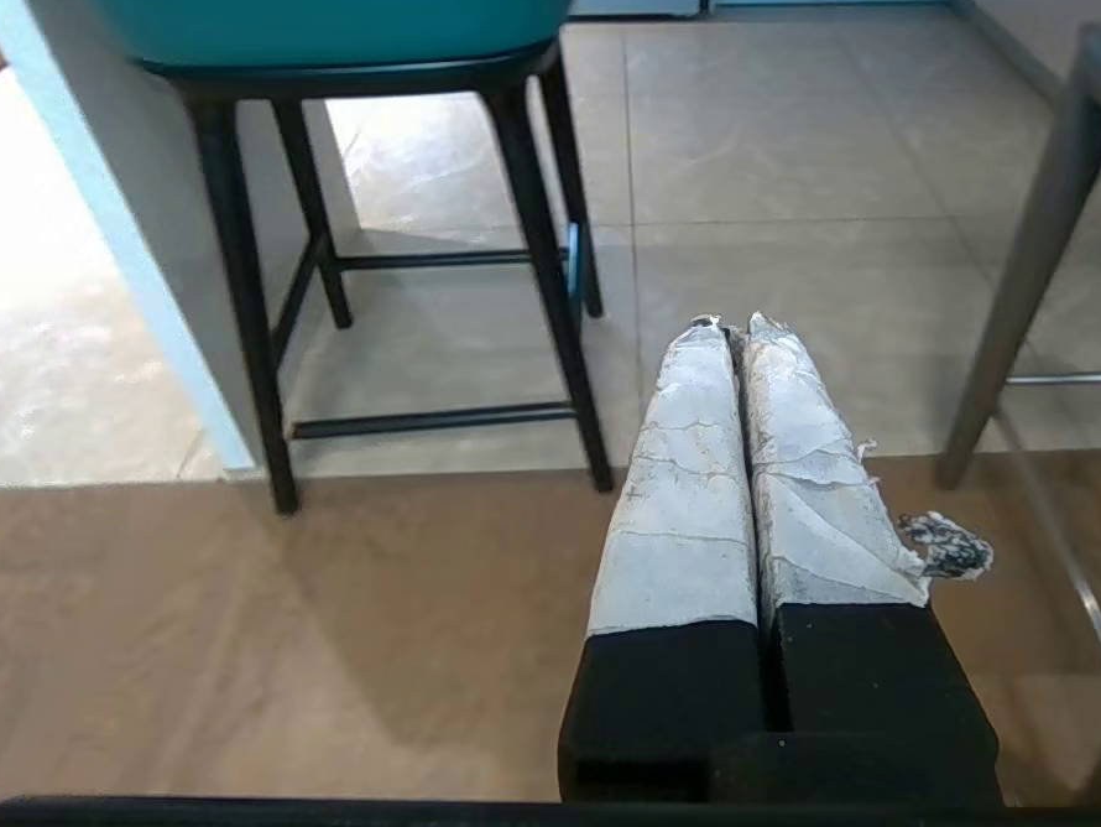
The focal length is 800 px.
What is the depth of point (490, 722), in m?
0.795
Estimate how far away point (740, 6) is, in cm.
233.1
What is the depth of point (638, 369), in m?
1.177
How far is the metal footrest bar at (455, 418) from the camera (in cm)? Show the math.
True size ≈ 32.0 cm
Endpoints: (290, 431), (573, 409)
Apparent size = √((573 − 290)² + (431 − 409)²) = 284 px
Distance = focal length × true size ÷ apparent size = 800 × 32.0 ÷ 284 = 90.1 cm
